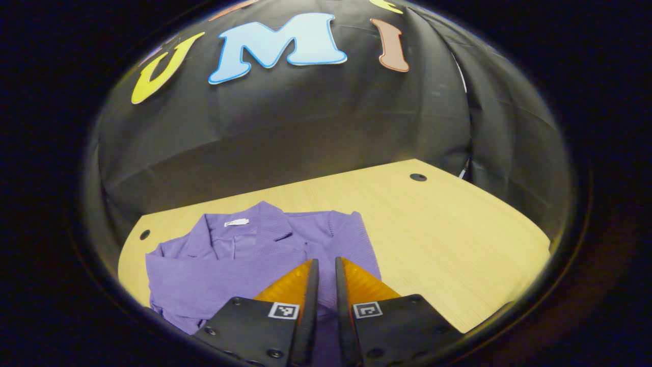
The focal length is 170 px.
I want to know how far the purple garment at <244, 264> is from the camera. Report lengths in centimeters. Approximately 18 centimetres.
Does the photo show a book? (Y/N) N.
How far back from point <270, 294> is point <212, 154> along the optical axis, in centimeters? Approximately 29 centimetres.
